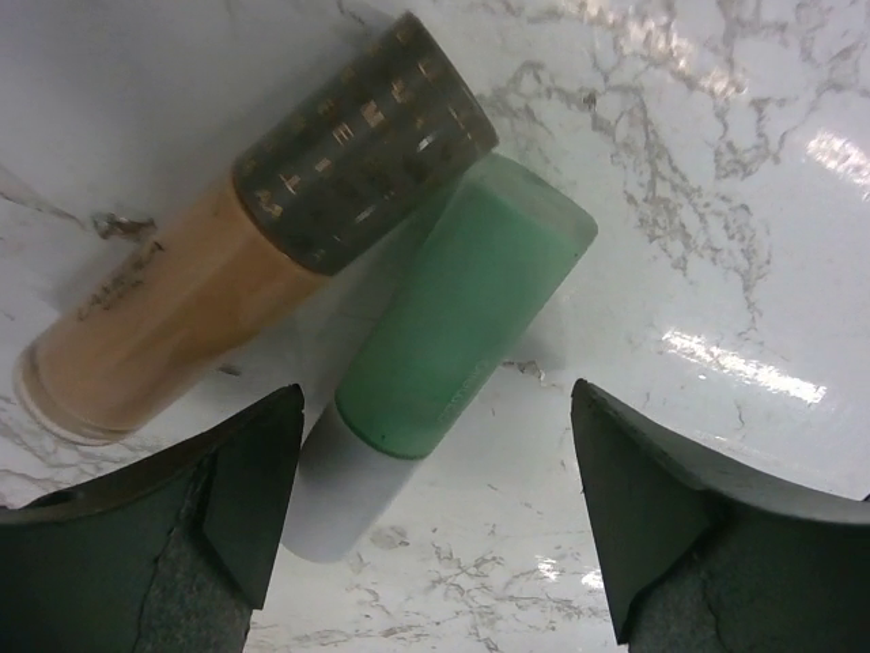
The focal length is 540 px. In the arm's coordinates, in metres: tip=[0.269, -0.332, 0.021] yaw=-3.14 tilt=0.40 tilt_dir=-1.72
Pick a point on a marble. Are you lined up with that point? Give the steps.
Marble: at (702, 125)
Where the gripper would land: (436, 395)
Error right in the picture ≈ 0.066 m
Error up in the picture ≈ 0.070 m
Picture right, in the arm's axes = (cos(yaw), sin(yaw)) = (cos(-3.14), sin(-3.14)) = (-1.000, -0.002)
Picture up, in the arm's axes = (-sin(yaw), cos(yaw)) = (0.002, -1.000)
Move = error right × picture right + error up × picture up = 0.066 × (-1.000, -0.002) + 0.070 × (0.002, -1.000) = (-0.066, -0.070) m
New position = tip + move = (0.269, -0.332) + (-0.066, -0.070) = (0.203, -0.402) m
Length of the move = √((-0.066)² + (-0.070)²) = 0.096 m
Lined up (within 0.02 m)? 0.096 ≥ 0.02, so no
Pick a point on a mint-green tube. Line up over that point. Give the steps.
Mint-green tube: at (509, 237)
Where the gripper would land: (436, 395)
Error right in the picture ≈ 0.014 m
Error up in the picture ≈ 0.053 m
Picture right, in the arm's axes = (cos(yaw), sin(yaw)) = (cos(-3.14), sin(-3.14)) = (-1.000, -0.002)
Picture up, in the arm's axes = (-sin(yaw), cos(yaw)) = (0.002, -1.000)
Move = error right × picture right + error up × picture up = 0.014 × (-1.000, -0.002) + 0.053 × (0.002, -1.000) = (-0.014, -0.053) m
New position = tip + move = (0.269, -0.332) + (-0.014, -0.053) = (0.255, -0.385) m
Length of the move = √((-0.014)² + (-0.053)²) = 0.055 m
Lined up before the move (within 0.02 m)? 0.055 ≥ 0.02, so no
